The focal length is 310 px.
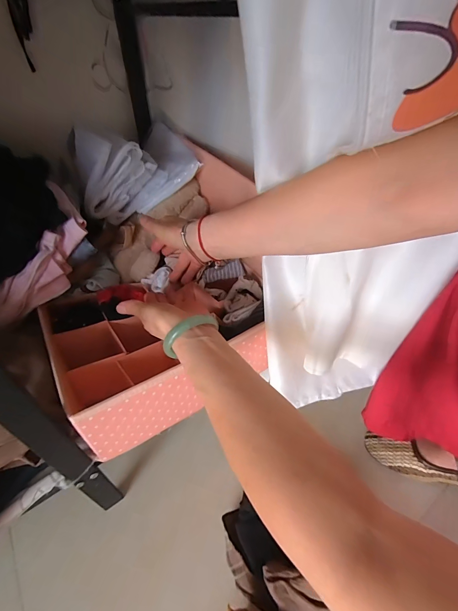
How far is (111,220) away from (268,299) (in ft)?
1.039

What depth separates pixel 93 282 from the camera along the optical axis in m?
0.484

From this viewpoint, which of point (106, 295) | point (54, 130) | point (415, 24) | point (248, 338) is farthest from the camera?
point (54, 130)

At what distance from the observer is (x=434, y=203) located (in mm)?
212

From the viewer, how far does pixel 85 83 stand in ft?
1.815

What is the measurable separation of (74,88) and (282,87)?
20.11 inches

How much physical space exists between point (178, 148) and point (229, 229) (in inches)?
12.40

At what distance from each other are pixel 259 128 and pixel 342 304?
0.198 metres

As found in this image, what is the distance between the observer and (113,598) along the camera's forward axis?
19.11 inches

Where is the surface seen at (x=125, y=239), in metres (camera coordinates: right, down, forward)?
(-0.171, -0.110, 0.509)

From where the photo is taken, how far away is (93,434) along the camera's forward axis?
0.345 m

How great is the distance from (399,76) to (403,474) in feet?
1.858

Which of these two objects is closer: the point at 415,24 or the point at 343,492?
the point at 415,24

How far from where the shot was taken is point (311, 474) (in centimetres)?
20.4

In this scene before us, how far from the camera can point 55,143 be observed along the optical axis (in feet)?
1.954

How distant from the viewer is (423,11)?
0.342ft

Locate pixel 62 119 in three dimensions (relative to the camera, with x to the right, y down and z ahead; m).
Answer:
(-0.311, -0.349, 0.575)

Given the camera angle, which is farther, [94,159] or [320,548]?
[94,159]

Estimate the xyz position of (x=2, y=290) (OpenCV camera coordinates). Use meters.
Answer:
(-0.298, -0.020, 0.405)

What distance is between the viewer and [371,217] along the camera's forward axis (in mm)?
250

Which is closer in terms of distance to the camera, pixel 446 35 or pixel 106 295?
pixel 446 35

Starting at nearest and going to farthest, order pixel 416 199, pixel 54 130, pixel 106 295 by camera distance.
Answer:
pixel 416 199 < pixel 106 295 < pixel 54 130

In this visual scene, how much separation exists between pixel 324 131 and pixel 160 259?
34.9cm
